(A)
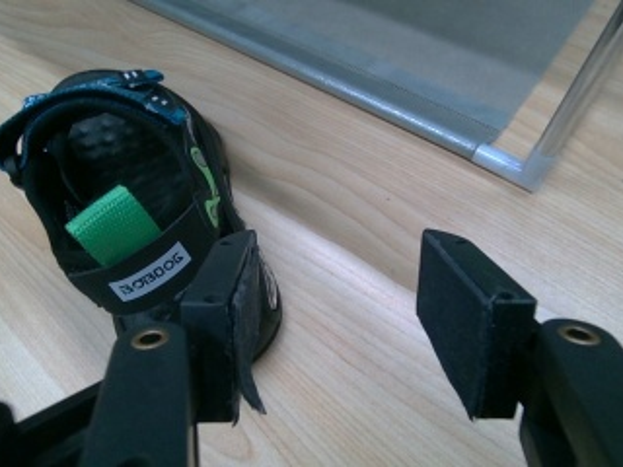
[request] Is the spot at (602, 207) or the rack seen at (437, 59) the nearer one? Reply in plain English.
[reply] The spot at (602, 207) and the rack seen at (437, 59) differ in depth, and the closer of them is the spot at (602, 207).
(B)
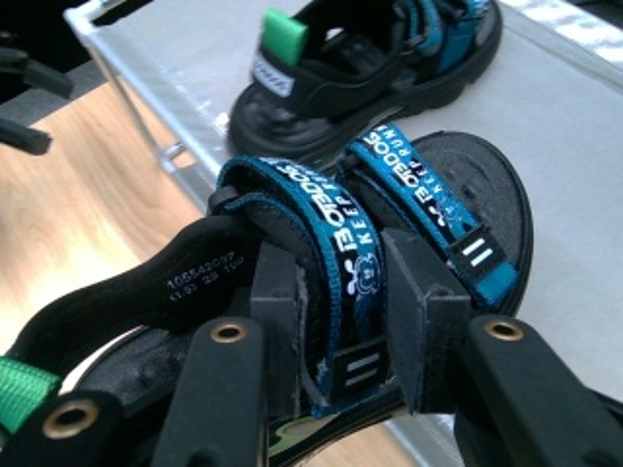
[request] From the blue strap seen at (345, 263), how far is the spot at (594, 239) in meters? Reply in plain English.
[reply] Taking depth into account, the blue strap seen at (345, 263) and the spot at (594, 239) are 0.187 m apart.
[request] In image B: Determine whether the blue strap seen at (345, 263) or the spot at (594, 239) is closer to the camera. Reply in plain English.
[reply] Of the spot at (594, 239) and the blue strap seen at (345, 263), the one nearer the lens is the blue strap seen at (345, 263).
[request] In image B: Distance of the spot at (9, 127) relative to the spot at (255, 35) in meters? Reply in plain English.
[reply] The 3D distance between the spot at (255, 35) and the spot at (9, 127) comes to 0.218 m.
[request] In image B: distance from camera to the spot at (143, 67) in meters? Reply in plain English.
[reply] The depth at the spot at (143, 67) is 0.295 m.
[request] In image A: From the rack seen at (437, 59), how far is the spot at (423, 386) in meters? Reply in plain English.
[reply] The vector from the rack seen at (437, 59) to the spot at (423, 386) has a length of 0.202 m.
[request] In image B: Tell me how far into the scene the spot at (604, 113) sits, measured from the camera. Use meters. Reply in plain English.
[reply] Looking through the camera, the spot at (604, 113) is about 0.253 m away.
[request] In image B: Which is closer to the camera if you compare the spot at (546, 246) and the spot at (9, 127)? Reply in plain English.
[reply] Out of the spot at (546, 246) and the spot at (9, 127), closest to the camera is the spot at (546, 246).
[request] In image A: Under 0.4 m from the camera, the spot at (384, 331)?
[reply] yes
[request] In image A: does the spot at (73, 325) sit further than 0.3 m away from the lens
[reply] no
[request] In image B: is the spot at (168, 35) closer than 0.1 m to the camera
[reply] no
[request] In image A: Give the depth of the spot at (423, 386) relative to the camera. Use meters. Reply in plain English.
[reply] The camera sees the spot at (423, 386) at a depth of 0.180 m.
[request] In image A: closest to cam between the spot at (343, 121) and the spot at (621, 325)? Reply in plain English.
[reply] Out of the spot at (343, 121) and the spot at (621, 325), closest to the camera is the spot at (621, 325).
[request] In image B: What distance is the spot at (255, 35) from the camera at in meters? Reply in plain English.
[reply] The spot at (255, 35) is at a depth of 0.308 m.
